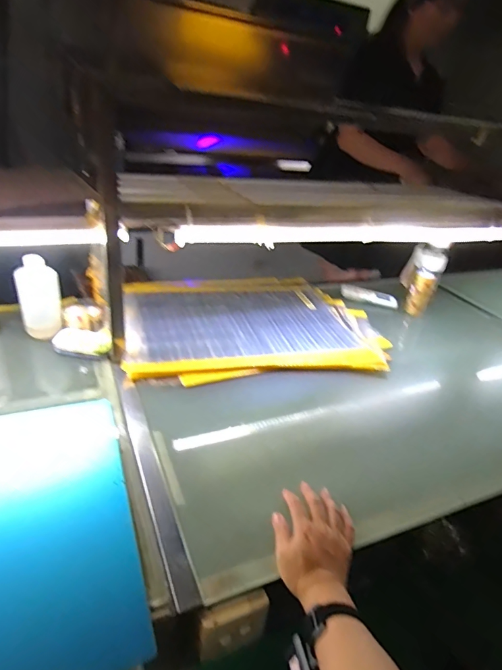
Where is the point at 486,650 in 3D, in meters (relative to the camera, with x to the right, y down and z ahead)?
(0.760, 1.020, 1.365)

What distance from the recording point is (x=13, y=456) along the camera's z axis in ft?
2.231

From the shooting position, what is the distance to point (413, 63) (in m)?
1.367

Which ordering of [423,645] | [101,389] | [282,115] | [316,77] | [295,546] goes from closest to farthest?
[295,546]
[423,645]
[101,389]
[282,115]
[316,77]

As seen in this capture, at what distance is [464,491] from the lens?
68.6 cm

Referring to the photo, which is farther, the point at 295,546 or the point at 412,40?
the point at 412,40

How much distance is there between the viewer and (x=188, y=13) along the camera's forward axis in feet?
6.656

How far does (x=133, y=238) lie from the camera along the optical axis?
6.138ft

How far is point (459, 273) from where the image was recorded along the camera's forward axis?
6.261ft

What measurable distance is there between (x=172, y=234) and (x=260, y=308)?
384mm

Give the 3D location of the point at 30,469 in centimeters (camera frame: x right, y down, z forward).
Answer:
(-35.7, 21.7, 68.4)

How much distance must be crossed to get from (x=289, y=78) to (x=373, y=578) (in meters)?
2.430

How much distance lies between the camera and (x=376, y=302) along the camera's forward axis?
4.085 ft

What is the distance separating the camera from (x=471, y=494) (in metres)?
0.675

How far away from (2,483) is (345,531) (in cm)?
53.1

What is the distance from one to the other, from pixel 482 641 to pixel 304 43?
2745 millimetres

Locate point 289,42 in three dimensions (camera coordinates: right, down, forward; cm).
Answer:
(20.4, -153.6, 221.7)

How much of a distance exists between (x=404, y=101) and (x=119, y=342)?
1.325m

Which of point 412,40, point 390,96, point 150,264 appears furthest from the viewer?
point 150,264

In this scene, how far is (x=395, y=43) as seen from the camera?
1326mm

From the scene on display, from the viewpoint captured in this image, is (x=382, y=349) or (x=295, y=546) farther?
(x=382, y=349)

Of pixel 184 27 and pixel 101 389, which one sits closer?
pixel 101 389

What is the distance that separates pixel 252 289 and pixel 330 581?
0.842 meters
